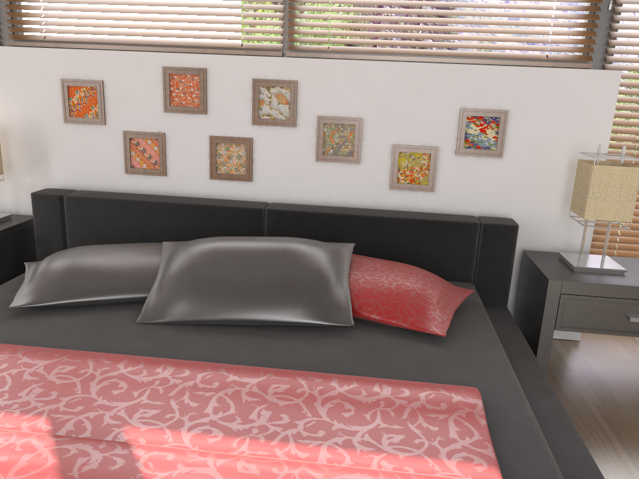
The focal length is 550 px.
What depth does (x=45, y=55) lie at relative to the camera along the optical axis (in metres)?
2.52

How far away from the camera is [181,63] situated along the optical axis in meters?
2.46

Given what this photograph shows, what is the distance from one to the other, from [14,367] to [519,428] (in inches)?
50.8

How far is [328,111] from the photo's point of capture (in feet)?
8.00

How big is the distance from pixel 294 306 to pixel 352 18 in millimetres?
1496

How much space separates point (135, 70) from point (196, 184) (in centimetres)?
57

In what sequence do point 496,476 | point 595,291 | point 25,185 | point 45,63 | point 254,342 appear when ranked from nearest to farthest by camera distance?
point 496,476, point 254,342, point 595,291, point 45,63, point 25,185

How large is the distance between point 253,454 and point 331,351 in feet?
1.86

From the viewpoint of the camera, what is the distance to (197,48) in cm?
273

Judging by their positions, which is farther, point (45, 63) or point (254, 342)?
point (45, 63)

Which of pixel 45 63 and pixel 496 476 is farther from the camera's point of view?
pixel 45 63

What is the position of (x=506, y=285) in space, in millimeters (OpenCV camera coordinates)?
(798, 199, 2363)

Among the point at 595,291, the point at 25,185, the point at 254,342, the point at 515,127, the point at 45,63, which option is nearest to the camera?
the point at 254,342

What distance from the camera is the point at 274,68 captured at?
2.42 metres

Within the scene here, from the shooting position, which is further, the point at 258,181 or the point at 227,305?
the point at 258,181

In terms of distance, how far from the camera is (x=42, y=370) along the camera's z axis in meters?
1.43

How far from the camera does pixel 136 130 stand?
2558mm

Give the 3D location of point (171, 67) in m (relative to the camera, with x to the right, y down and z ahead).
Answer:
(-0.66, -0.76, 2.46)

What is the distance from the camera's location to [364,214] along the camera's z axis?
2.36 m

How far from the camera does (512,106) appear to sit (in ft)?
7.71

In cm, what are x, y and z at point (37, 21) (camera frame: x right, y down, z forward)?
(-141, -109, 276)

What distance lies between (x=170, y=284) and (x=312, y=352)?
0.56m

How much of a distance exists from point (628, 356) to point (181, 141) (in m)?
2.22
